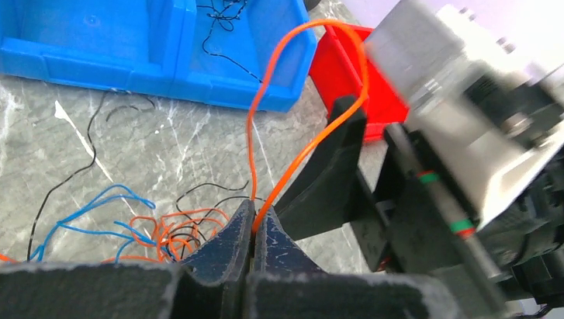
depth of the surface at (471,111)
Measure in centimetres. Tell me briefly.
Depth: 9.8 centimeters.
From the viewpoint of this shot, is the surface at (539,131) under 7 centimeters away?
No
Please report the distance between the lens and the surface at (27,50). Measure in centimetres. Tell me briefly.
27.8 centimeters or so.
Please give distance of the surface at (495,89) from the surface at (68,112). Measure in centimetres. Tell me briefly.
35.6 centimeters or so.
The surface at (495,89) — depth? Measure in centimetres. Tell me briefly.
Roughly 9.2 centimeters from the viewpoint.
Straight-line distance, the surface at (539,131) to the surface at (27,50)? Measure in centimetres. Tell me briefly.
Somewhere around 35.1 centimeters.
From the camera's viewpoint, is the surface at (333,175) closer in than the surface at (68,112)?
Yes
